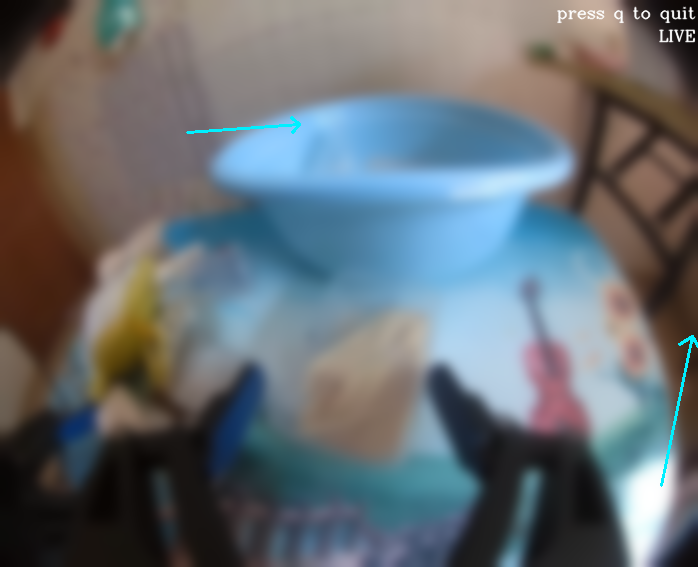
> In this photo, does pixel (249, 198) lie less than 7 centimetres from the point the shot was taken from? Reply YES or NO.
NO
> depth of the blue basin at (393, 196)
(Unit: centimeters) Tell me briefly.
Approximately 7.9 centimetres.
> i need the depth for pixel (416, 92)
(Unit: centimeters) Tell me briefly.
Maybe 50.2 centimetres.
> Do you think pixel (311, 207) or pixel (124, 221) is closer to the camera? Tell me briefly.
Going with pixel (311, 207).
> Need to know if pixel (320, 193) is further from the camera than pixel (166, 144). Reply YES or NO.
NO
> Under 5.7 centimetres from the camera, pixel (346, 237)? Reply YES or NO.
NO
